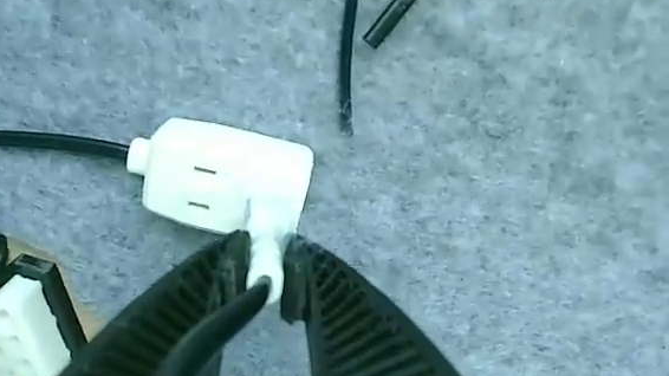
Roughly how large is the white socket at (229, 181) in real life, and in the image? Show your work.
Actual size ≈ 5.8 cm
Edge pixels: (126, 157), (305, 199)
Size in pixels = √((305 − 126)² + (199 − 157)²) = 184 px
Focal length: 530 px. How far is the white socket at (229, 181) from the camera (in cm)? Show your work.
Distance from the camera = focal length × actual size / size in pixels = 530 × 5.8 / 184 = 16.7 cm
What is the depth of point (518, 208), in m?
0.177
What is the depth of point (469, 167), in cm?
17.3
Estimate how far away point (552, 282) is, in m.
0.186
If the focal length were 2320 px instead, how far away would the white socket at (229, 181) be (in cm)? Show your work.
Distance from the camera = focal length × actual size / size in pixels = 2320 × 5.8 / 184 = 73.1 cm
